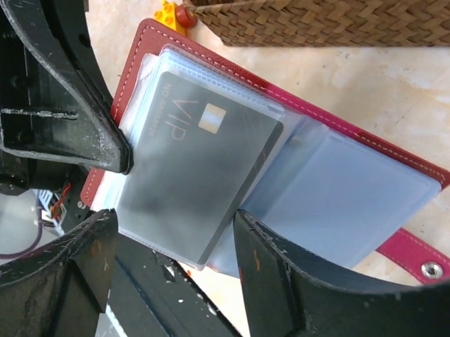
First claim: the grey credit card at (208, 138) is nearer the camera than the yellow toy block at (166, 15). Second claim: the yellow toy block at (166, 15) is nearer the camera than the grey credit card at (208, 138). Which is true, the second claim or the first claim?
The first claim
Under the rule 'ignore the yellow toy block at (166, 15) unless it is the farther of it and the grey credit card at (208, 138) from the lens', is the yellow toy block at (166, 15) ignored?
No
